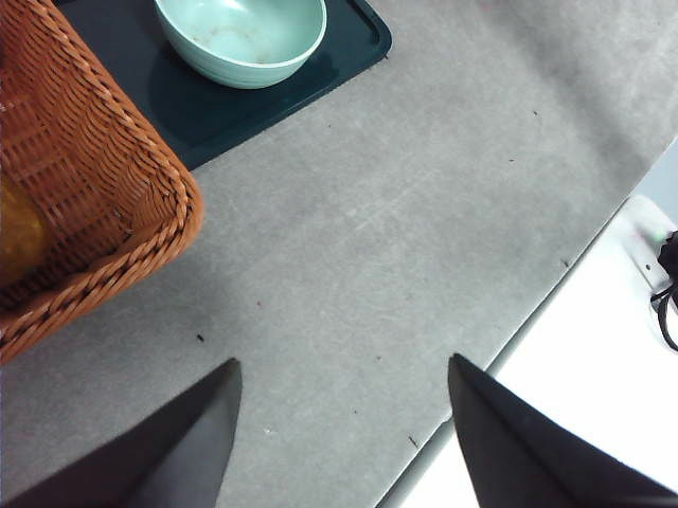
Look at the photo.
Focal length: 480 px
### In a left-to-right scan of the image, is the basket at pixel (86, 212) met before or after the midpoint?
before

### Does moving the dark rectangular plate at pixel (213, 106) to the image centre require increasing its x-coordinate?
yes

